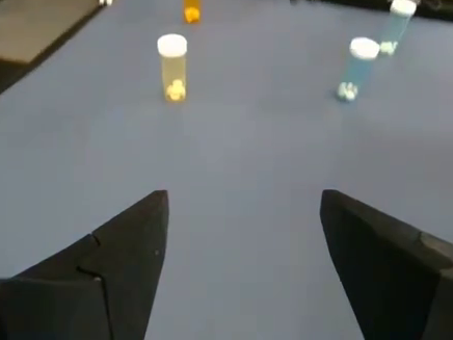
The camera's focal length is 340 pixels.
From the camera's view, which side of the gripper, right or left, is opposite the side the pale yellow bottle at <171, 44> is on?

right

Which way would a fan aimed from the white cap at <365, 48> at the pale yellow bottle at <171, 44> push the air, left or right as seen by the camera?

left

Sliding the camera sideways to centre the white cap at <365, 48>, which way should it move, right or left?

right

